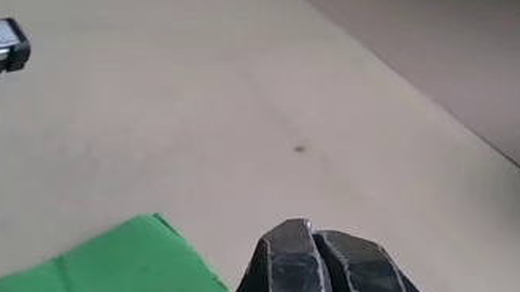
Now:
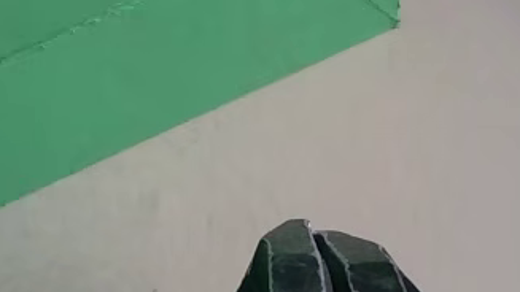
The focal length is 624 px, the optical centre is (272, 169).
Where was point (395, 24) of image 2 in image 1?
out of view
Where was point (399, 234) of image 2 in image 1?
out of view
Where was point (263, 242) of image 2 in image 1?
on the gripper
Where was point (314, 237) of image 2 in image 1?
on the gripper
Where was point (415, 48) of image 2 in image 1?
out of view
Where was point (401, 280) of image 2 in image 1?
on the gripper
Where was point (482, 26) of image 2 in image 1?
out of view
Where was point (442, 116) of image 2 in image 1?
out of view
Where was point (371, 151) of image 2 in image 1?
out of view
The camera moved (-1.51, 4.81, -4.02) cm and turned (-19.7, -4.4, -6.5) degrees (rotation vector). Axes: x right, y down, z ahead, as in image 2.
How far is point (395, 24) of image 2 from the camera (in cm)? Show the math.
Match in image 1: out of view, so can't triangulate
Depth ≈ 18.5 cm
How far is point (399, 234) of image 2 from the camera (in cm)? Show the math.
Match in image 1: out of view, so can't triangulate
Depth ≈ 14.8 cm
